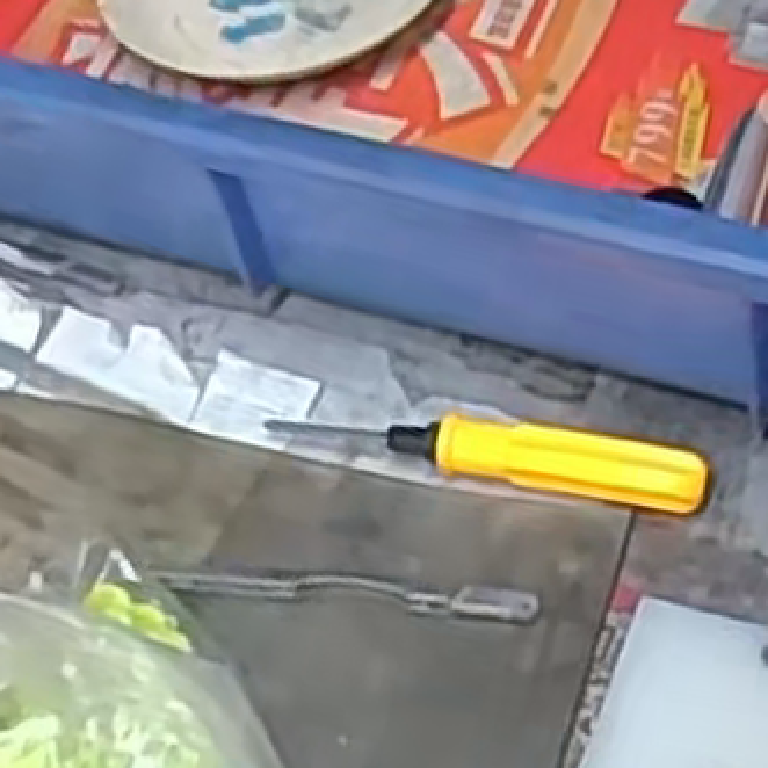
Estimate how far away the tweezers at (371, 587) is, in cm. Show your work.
Edge pixels: (157, 575), (540, 609)
Physical size parallel to the image plane ≈ 9.5 cm
Apparent size = √((540 - 157)² + (609 - 575)²) = 385 px
Focal length ≈ 1690 px
Depth = focal length · physical size / apparent size = 1690 · 9.5 / 385 = 41.7 cm
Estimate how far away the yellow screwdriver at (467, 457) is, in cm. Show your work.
Edge pixels: (266, 420), (709, 499)
Physical size parallel to the image plane ≈ 11.7 cm
Apparent size = √((709 - 266)² + (499 - 420)²) = 450 px
Depth = focal length · physical size / apparent size = 1690 · 11.7 / 450 = 43.9 cm
